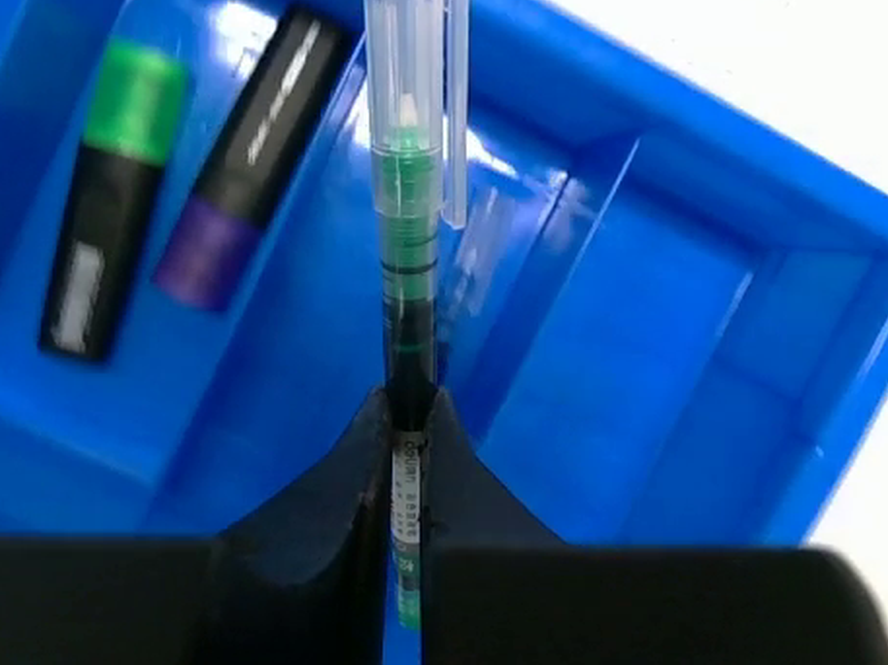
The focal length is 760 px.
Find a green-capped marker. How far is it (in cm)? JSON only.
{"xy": [140, 86], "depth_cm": 23.9}
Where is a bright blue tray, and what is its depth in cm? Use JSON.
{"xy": [675, 360], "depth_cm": 29.1}
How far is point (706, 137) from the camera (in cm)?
19.9
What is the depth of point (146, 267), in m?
0.264
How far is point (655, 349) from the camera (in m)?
0.289
